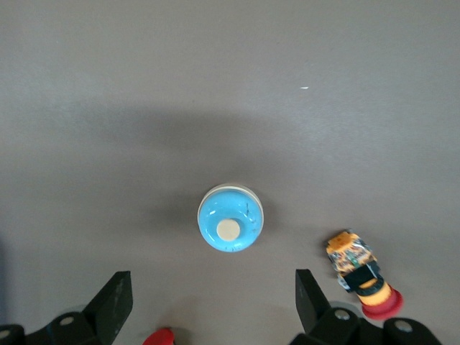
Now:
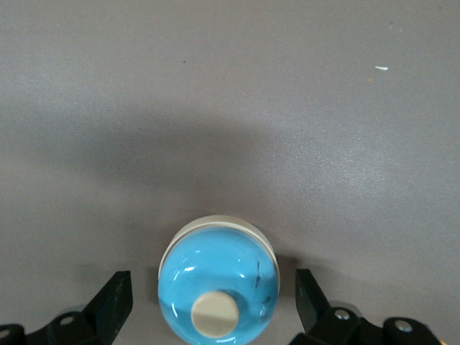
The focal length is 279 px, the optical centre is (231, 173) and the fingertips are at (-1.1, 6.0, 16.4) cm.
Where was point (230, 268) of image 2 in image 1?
[233, 208]
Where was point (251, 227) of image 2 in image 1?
[244, 187]
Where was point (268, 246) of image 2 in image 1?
[255, 197]
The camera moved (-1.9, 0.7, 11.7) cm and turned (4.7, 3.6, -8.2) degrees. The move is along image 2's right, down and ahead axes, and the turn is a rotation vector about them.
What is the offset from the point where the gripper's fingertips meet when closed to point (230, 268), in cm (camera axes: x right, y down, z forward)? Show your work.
In image 1: (233, 208)
Lens distortion: small
Without the rotation = (233, 208) rotated by (-4.7, -3.6, 8.2) degrees = (209, 230)
Parallax in y = 230 - 268 = -38 px
Pixels from centre = 230 - 173 = 57 px
Depth = (focal length * move down - pixels from centre * move ahead) / parallax = (279 * 0.7 - 57 * 11.7) / (-38) = (195.3 - 666.9) / (-38) = -471.6 / (-38) = 12.4 cm
Right of the camera = (x - centre x) * depth / focal length = (230 - 231) * 12.4 / 279 = 0.0 cm
Down from the camera = (y - centre y) * depth / focal length = (268 - 173) * 12.4 / 279 = 4.2 cm
From the fingertips = (right, down, depth) - fingertips = (0.0, 4.2, 12.4) - (-1.1, 6.0, 16.4) = (1.1, -1.8, -4.0) cm
Would closing now pinch that exact spot? no
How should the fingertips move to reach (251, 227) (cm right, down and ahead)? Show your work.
In image 1: (244, 187)
Lens distortion: small
Without the rotation = (244, 187) rotated by (-4.7, -3.6, 8.2) degrees = (223, 210)
Parallax in x = 223 - 251 = -28 px
Pixels from centre = 223 - 231 = -8 px
Depth = (focal length * move right - pixels from centre * move ahead) / parallax = (279 * (-1.9) - (-8) * 11.7) / (-28) = (-530.1 - (-93.6)) / (-28) = -436.5 / (-28) = 15.6 cm
Right of the camera = (x - centre x) * depth / focal length = (251 - 231) * 15.6 / 279 = 1.1 cm
Down from the camera = (y - centre y) * depth / focal length = (227 - 173) * 15.6 / 279 = 3.0 cm
From the fingertips = (right, down, depth) - fingertips = (1.1, 3.0, 15.6) - (-1.1, 6.0, 16.4) = (2.2, -3.0, -0.8) cm
Would closing now pinch that exact spot? no
